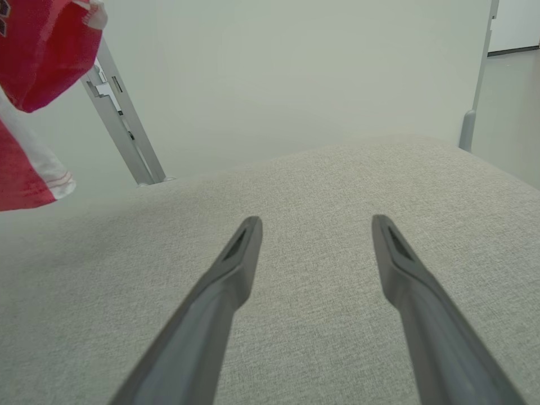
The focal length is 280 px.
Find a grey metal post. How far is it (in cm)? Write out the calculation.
Location: (120, 123)
Endpoints: (104, 124), (134, 109)
Apparent size = √((134 − 104)² + (124 − 109)²) = 34 px
True size ≈ 8.1 cm
Distance = focal length × true size ÷ apparent size = 280 × 8.1 ÷ 34 = 66.7 cm
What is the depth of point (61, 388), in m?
0.179
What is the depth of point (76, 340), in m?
0.206
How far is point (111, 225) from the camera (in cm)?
33.0
